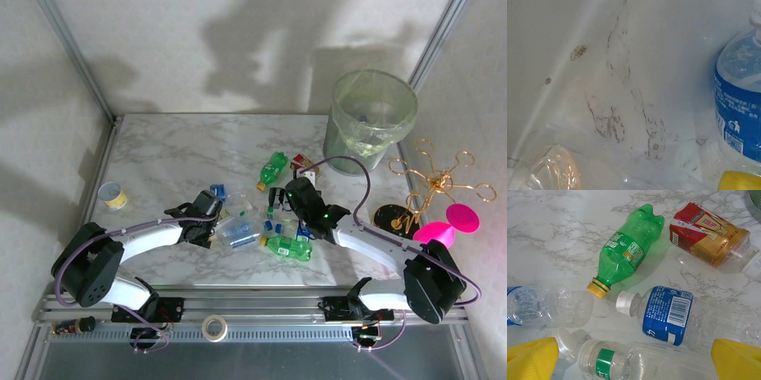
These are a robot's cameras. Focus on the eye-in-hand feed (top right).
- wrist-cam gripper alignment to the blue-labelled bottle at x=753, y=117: 66 mm to the right; 21 mm up
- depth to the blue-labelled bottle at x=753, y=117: 100 mm
